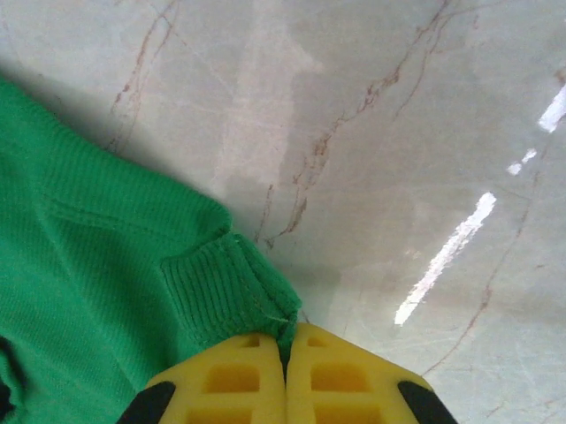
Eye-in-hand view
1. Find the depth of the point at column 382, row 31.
66 millimetres
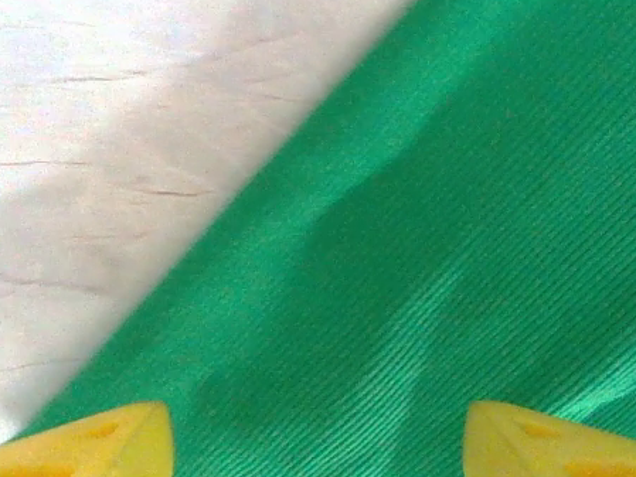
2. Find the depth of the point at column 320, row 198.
109 millimetres
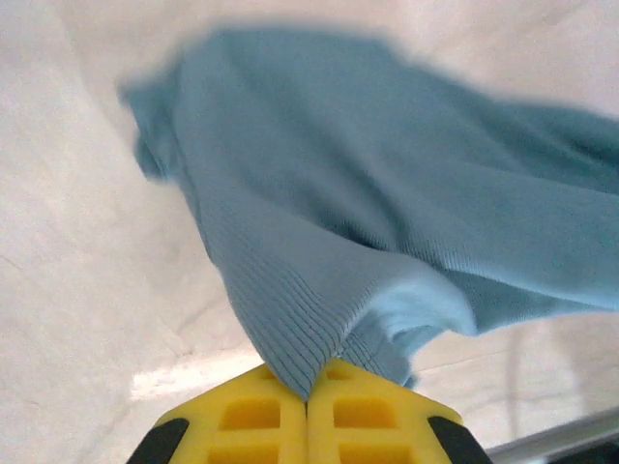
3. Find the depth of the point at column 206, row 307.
266 millimetres
